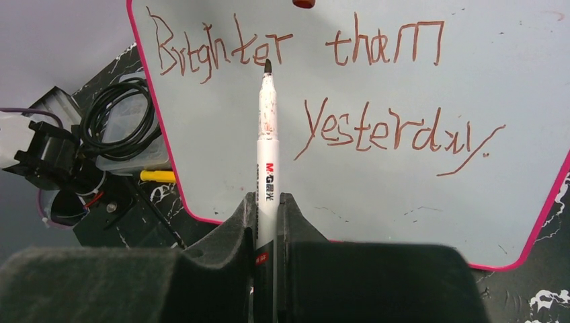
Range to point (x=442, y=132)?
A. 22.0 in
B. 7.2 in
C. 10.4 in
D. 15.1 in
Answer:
C.
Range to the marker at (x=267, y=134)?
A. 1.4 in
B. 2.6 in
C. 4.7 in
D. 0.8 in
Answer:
C.
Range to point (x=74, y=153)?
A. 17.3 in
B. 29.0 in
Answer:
A.
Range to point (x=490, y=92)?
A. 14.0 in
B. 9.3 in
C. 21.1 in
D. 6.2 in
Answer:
B.
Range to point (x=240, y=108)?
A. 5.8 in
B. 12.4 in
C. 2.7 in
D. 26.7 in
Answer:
B.
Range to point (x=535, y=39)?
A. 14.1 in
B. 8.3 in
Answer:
B.
